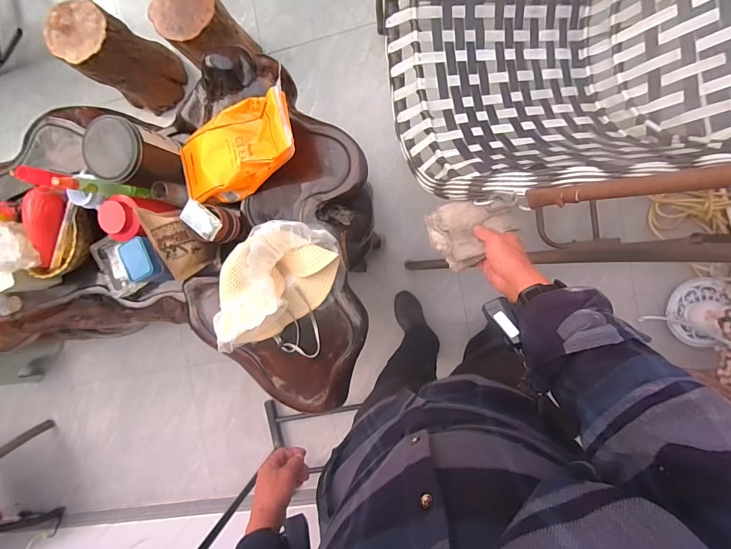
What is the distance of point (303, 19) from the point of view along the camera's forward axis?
136.6 centimetres

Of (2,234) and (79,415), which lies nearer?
(2,234)

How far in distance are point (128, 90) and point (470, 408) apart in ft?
5.13

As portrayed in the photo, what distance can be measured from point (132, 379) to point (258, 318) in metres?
1.26

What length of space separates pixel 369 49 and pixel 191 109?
2.633ft

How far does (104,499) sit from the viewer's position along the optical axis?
1553mm

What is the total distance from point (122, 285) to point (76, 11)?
0.93 meters

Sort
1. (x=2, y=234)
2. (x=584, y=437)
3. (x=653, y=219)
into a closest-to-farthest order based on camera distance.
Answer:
1. (x=584, y=437)
2. (x=2, y=234)
3. (x=653, y=219)

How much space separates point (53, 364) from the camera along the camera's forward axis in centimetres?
162.3

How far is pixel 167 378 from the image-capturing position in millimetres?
1533

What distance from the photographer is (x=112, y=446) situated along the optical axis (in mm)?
1588

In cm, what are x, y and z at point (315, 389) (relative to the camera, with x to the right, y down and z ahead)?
(-10.9, 25.2, 76.7)

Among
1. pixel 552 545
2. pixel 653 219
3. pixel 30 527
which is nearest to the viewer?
pixel 552 545

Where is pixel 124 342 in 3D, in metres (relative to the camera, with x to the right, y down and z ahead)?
(-1.008, 0.285, 1.462)

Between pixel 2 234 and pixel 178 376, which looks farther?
pixel 178 376

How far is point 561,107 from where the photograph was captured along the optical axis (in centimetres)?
81.3

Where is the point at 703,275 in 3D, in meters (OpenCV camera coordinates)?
(1.145, 0.003, 1.187)

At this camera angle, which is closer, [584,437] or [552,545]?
[552,545]

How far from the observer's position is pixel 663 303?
121.4 cm

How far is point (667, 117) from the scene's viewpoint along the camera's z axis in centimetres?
72.4

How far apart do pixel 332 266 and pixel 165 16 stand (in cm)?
98.7

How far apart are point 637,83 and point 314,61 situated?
42.84 inches

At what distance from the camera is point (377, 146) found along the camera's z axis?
4.394ft
